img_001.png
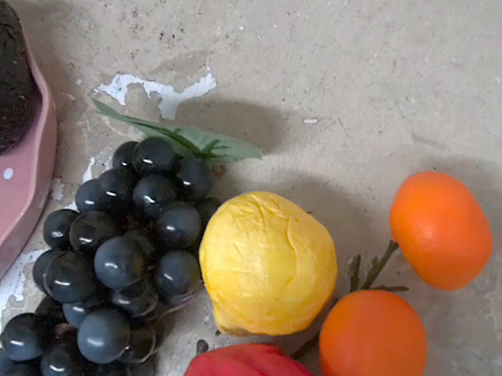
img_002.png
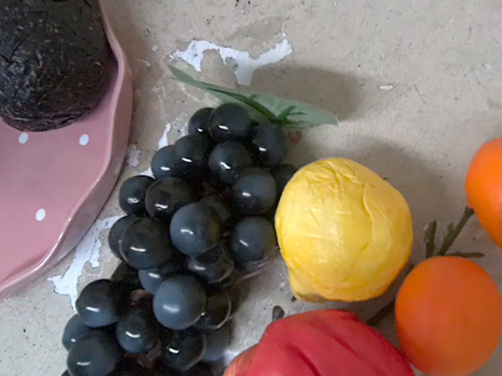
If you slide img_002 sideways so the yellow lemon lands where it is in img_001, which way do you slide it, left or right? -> Left.
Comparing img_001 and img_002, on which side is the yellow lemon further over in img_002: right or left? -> Right.
